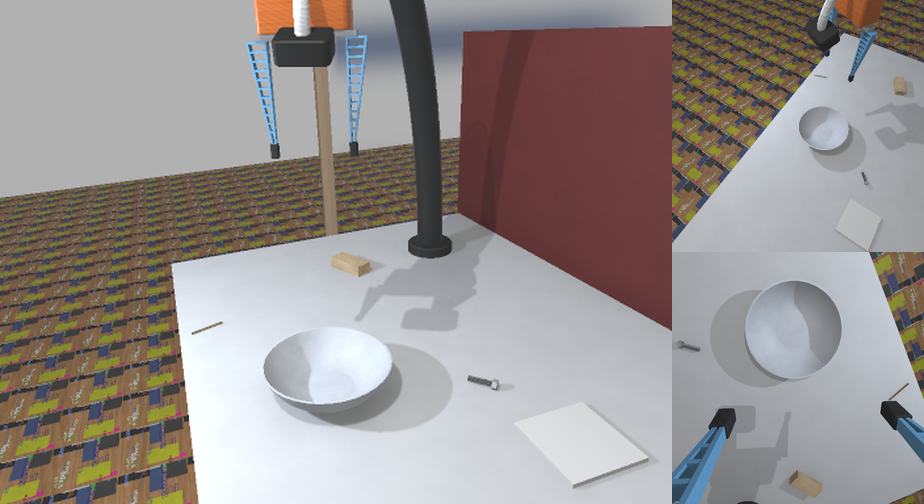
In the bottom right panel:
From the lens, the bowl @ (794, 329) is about 396 mm away.
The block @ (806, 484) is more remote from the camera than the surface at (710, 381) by 76 mm.
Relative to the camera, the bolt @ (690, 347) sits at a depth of 392 mm.
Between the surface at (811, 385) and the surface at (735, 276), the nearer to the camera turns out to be the surface at (735, 276).
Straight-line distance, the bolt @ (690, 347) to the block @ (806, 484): 397 mm.
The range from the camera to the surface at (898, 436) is 495 mm.
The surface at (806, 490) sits 508 mm from the camera.
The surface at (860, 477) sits 532 mm from the camera.
